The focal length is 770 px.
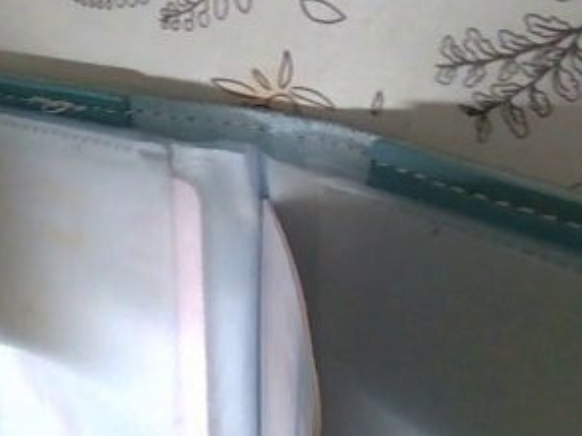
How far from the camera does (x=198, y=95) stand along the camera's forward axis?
11.9 cm

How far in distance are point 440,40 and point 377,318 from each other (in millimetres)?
41

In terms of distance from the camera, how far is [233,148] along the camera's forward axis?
11.6 centimetres

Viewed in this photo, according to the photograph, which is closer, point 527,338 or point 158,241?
point 527,338

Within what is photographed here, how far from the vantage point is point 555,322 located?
10.1cm

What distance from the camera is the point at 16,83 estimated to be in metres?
0.133

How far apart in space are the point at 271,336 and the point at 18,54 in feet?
0.213

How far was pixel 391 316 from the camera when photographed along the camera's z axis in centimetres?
11.2

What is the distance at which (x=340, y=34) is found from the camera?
105 mm

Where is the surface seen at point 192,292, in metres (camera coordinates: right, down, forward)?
(-0.016, 0.012, 0.126)

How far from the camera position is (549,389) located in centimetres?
10.4

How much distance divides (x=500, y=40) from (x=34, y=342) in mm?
104

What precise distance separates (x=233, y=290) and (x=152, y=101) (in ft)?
0.107

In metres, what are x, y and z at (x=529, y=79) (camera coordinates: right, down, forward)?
(0.030, -0.017, 0.096)

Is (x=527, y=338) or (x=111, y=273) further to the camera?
(x=111, y=273)

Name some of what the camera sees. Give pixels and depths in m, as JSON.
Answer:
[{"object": "thin pink-edged credit card", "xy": [289, 348], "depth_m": 0.121}]

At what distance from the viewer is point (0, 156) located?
13.7 centimetres

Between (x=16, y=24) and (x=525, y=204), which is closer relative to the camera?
(x=525, y=204)
